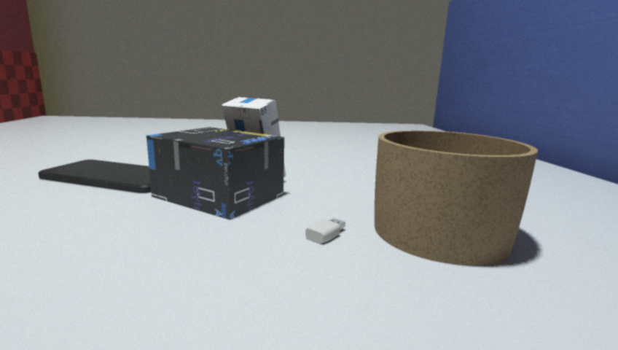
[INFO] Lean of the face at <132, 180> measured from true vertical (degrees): 89
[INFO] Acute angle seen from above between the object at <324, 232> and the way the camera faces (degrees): 37
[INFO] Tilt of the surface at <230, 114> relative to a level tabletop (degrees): 75
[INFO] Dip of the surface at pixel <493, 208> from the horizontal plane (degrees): 88
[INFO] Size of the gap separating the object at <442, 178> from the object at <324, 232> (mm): 24
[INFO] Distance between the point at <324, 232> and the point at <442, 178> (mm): 89
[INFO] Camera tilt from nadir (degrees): 75
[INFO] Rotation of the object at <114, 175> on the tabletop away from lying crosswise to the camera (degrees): 16
